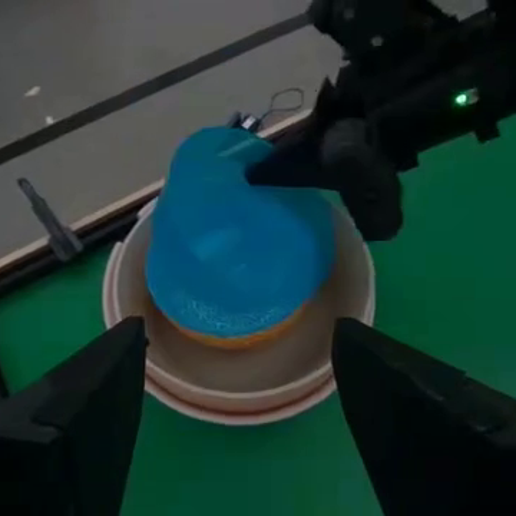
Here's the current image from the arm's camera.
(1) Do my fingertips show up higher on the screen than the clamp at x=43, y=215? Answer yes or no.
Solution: no
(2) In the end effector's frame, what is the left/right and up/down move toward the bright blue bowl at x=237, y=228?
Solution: 0.009 meters right / 0.025 meters down
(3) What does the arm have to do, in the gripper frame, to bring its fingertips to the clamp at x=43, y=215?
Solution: 0.160 meters left / 0.049 meters down / 0.317 meters forward
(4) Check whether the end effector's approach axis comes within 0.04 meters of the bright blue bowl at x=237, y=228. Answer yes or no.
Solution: yes
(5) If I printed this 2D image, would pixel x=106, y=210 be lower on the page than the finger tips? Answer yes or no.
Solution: no
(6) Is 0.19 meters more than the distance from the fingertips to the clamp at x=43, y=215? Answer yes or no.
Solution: no
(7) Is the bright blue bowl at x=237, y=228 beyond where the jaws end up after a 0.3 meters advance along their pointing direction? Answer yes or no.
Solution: no
